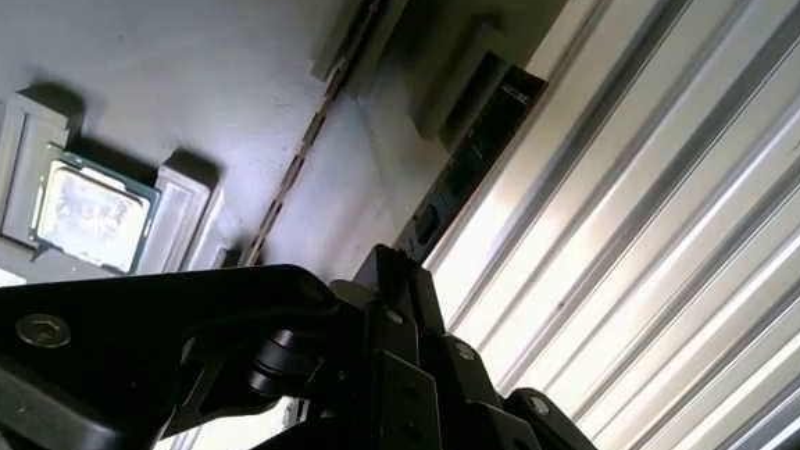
<question>Find the true width of the square silver processor chip. Answer in cm. No need to be exact.</question>
<answer>3</answer>
<question>What's the z-distance of the square silver processor chip from the camera? Answer in cm. No need to be exact.</question>
<answer>19</answer>
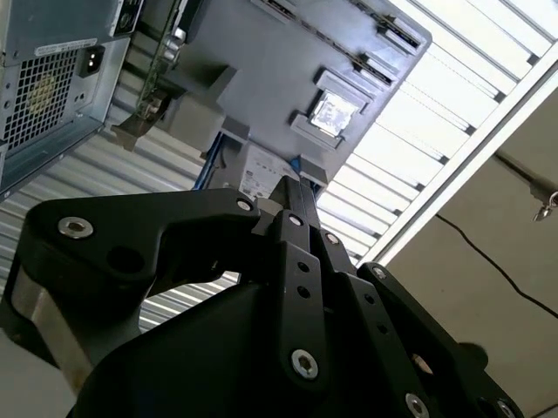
<question>What's the z-distance of the square silver processor chip from the camera? Answer in cm. No need to be exact.</question>
<answer>33</answer>
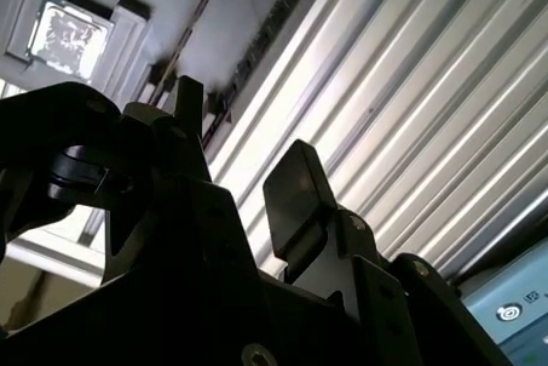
<question>What's the z-distance of the square silver processor chip from the camera? Answer in cm. No need to be exact.</question>
<answer>25</answer>
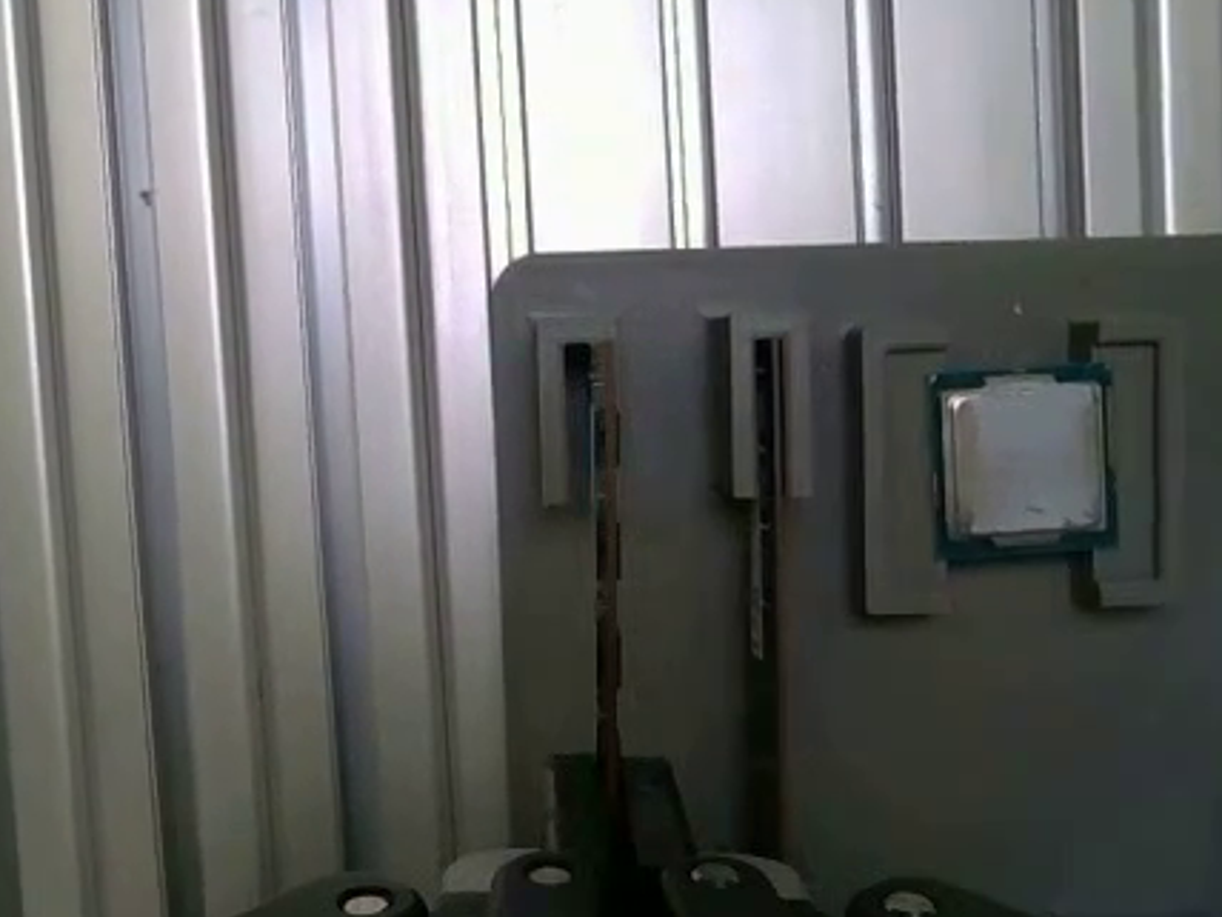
<question>What's the z-distance of the grey parts tray from the camera? Answer in cm. No need to be exact.</question>
<answer>23</answer>
